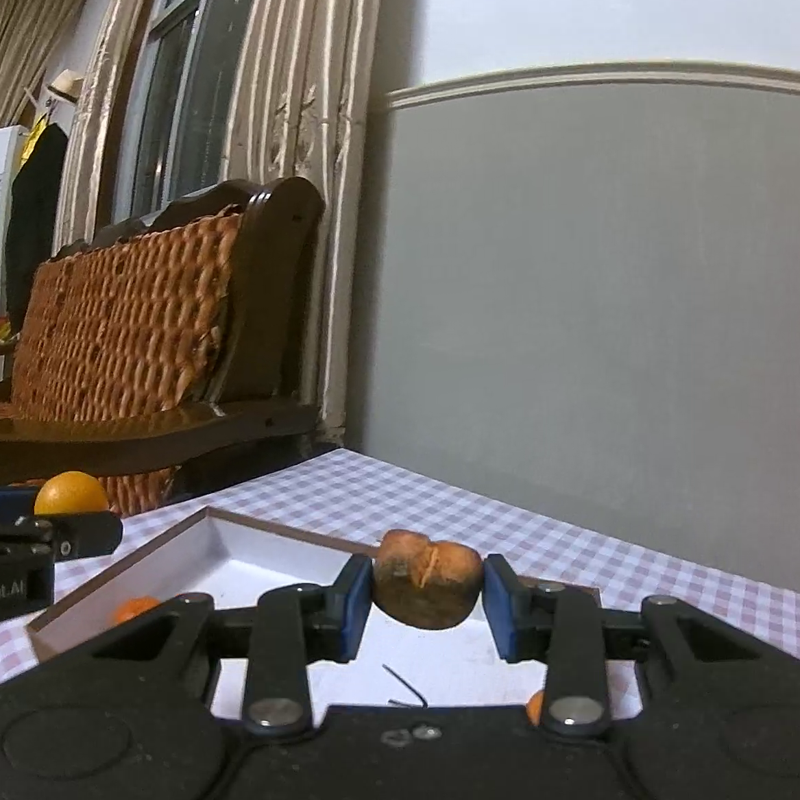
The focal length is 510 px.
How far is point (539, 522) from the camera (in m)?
0.561
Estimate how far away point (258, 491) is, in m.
0.573
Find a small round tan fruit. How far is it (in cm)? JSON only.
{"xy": [426, 584], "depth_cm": 13.2}
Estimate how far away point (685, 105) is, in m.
0.432
